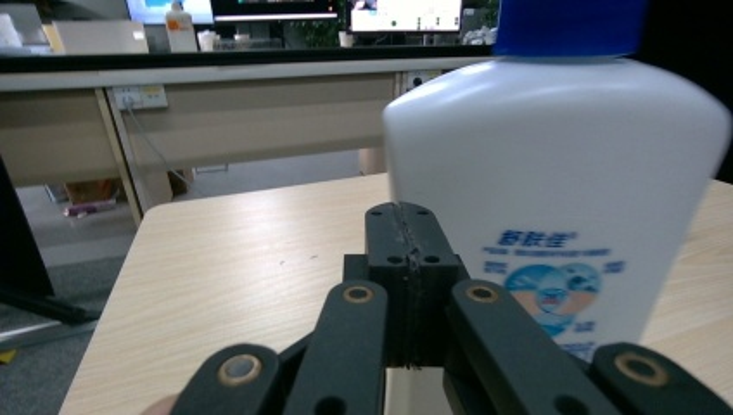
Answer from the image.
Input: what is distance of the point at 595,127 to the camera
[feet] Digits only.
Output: 0.4
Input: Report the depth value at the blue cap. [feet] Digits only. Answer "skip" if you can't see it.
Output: 0.4
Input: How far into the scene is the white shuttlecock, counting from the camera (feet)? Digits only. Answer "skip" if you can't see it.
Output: skip
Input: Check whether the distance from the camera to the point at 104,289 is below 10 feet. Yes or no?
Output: Yes
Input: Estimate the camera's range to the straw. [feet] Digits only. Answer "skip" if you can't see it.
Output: skip
